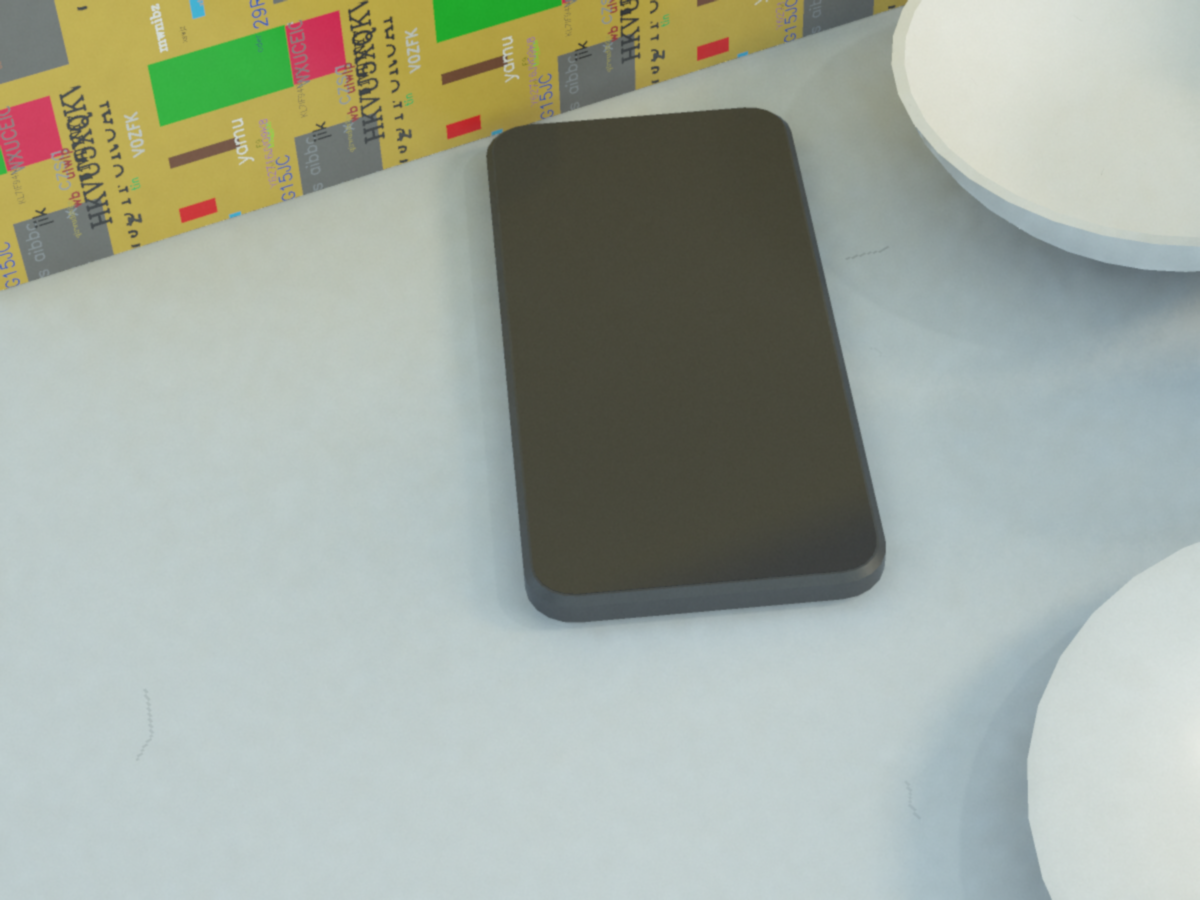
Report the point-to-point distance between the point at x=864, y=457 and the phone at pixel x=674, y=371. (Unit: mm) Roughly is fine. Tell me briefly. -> Close to 47 millimeters.
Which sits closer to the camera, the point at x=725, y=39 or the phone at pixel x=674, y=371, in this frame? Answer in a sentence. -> I'd say the phone at pixel x=674, y=371.
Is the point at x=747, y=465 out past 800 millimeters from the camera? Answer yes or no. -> no
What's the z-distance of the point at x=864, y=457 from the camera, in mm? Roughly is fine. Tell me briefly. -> 509 millimeters, roughly.
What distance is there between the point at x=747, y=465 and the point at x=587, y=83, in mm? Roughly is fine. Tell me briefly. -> roughly 136 millimeters
